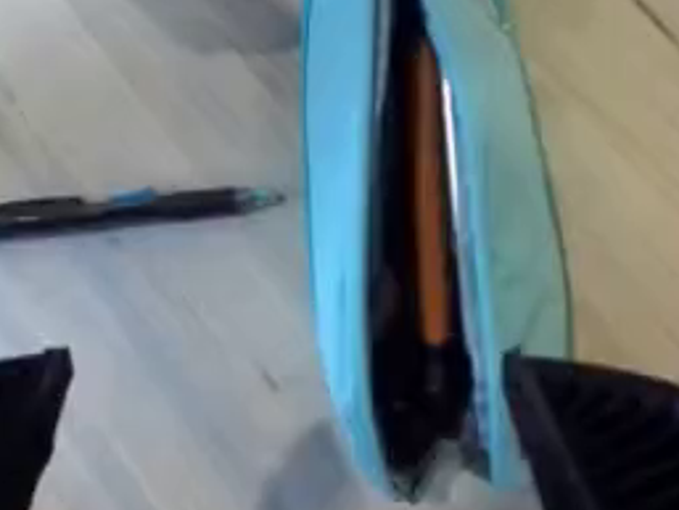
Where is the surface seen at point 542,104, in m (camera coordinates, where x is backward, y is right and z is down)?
(-0.396, 0.081, -0.060)

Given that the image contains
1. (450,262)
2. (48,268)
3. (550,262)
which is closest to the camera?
(550,262)

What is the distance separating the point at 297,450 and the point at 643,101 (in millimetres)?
195

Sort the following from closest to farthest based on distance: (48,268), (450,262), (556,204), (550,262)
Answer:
(550,262)
(450,262)
(556,204)
(48,268)

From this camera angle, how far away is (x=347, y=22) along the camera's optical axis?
13.13 inches

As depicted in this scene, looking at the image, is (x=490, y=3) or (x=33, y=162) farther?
(x=33, y=162)

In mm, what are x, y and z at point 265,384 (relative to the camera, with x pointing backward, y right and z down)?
(-397, -31, 54)

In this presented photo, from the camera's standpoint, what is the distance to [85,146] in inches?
16.87

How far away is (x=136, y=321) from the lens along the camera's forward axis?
412mm

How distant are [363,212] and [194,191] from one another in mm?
128

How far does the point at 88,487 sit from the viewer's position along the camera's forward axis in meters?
0.40

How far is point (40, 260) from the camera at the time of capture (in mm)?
424

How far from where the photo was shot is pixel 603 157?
0.39 metres

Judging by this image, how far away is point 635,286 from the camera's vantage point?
379 millimetres

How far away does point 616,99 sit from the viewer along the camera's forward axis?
1.284 ft

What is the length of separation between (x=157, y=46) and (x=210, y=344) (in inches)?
5.37

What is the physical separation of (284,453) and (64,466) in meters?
0.10

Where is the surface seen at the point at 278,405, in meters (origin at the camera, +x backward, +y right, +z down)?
(-0.395, -0.025, 0.062)

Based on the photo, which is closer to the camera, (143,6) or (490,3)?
(490,3)

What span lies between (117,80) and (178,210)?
0.07 meters

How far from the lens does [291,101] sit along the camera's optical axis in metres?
0.41

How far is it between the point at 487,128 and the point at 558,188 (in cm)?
9.2
